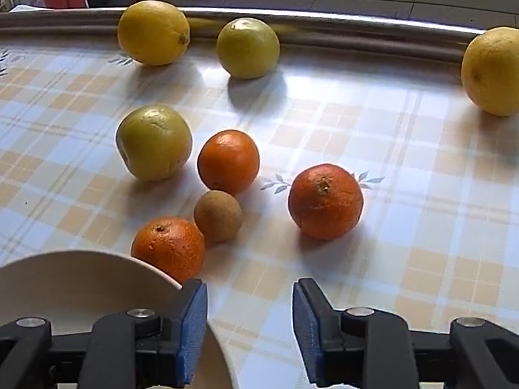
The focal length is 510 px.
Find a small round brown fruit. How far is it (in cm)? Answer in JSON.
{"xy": [216, 215], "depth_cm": 26.3}
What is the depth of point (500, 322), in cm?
20.5
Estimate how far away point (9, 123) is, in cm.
41.1
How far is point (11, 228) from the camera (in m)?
0.32
